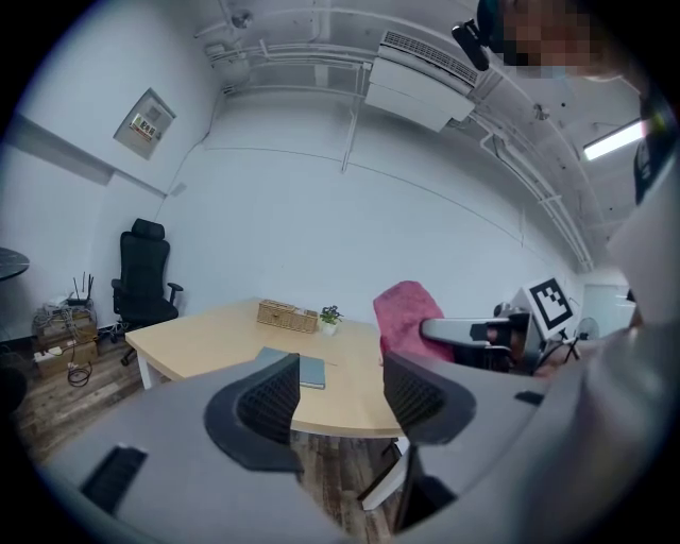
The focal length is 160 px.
Question: Report the depth value at the point at (430, 275).
Answer: about 1.40 meters

Question: Report the depth value at the point at (480, 196).
Answer: about 1.49 meters

Question: Report the depth value at the point at (206, 219).
Answer: about 1.32 meters

Question: Report the depth value at the point at (286, 333).
Answer: about 0.72 meters

Question: Report the depth value at the point at (437, 256).
Answer: about 1.41 meters

Question: Report the depth value at the point at (323, 362).
Answer: about 0.51 meters

